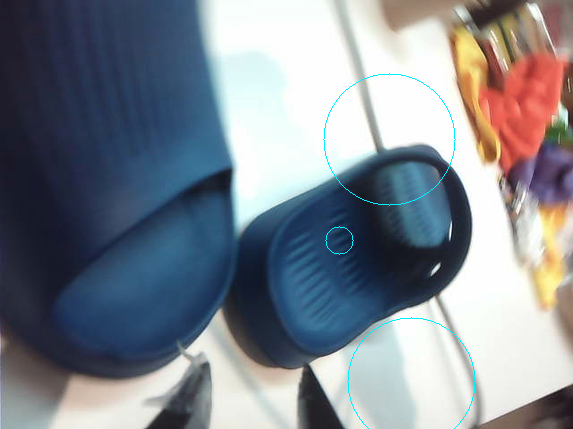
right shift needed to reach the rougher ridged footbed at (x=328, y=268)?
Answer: Yes.
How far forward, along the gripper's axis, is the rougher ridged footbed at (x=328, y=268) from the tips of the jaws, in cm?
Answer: 14.1
